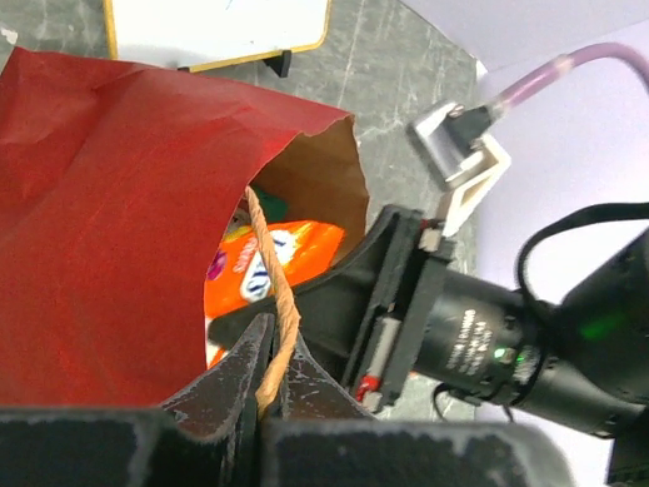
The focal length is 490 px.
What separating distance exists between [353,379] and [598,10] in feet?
2.749

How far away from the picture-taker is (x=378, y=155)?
2.417 feet

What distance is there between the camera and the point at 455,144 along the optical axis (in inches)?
9.49

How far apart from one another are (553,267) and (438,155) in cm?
72.9

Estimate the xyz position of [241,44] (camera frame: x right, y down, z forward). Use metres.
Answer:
(-0.088, -0.211, 0.523)

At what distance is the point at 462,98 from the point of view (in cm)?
92.7

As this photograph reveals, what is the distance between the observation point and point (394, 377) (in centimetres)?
21.9

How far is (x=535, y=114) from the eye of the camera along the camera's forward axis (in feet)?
3.064

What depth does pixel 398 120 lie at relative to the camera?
0.779m

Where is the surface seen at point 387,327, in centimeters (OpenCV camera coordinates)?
(2.8, 3.8, 22.1)

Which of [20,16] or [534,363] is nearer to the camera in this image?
[534,363]

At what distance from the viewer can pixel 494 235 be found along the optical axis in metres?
0.963

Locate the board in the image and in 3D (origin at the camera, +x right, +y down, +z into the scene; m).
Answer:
(216,4), at (-0.104, -0.231, 0.475)

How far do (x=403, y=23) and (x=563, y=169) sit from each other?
0.378 meters

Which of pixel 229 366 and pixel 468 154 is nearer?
pixel 229 366

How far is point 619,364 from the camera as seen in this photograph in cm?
20.9

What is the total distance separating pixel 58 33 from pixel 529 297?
0.433 metres

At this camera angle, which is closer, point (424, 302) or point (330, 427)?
point (330, 427)
